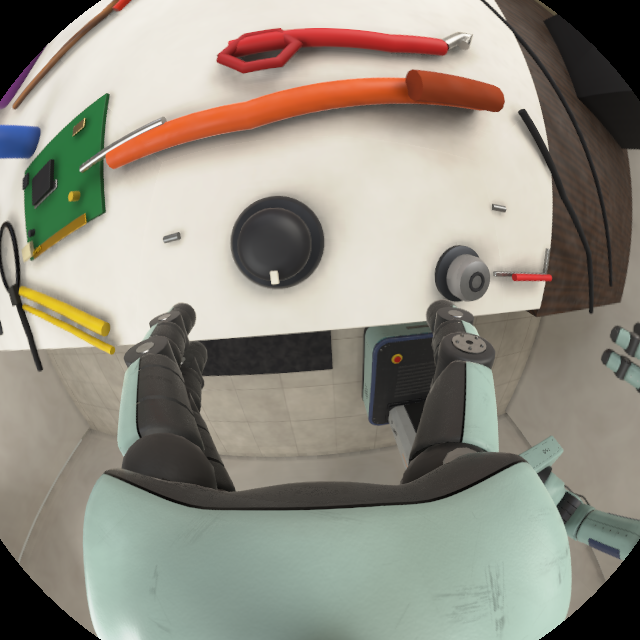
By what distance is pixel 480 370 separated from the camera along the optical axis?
7.2 cm

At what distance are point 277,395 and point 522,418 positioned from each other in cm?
207.4

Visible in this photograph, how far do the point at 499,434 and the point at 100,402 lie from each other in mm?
3656

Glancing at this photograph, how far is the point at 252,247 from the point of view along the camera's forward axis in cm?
21.7

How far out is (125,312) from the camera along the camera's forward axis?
282mm

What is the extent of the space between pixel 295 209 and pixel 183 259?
0.516ft

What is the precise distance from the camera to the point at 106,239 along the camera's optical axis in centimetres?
23.2

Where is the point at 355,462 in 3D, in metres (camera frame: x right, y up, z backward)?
(0.271, -1.086, -1.541)

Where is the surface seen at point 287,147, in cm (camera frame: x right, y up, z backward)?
(-3.7, 19.5, -21.3)

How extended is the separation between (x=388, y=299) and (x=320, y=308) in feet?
0.294

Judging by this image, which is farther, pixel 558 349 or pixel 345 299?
pixel 558 349

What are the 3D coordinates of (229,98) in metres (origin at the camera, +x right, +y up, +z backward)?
(-0.110, 0.268, -0.176)

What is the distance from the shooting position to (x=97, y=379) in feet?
4.223

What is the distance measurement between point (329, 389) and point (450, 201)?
48.85 inches

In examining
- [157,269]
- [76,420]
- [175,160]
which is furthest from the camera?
[76,420]

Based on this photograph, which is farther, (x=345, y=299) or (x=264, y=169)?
(x=345, y=299)

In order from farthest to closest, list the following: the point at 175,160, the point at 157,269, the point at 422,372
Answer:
the point at 422,372 > the point at 157,269 > the point at 175,160

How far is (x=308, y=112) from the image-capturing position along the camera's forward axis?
0.602 feet

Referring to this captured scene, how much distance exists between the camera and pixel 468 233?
25.9 centimetres

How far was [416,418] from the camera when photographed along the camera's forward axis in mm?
967

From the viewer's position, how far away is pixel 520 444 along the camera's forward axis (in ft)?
4.227

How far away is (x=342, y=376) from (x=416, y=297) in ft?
3.510
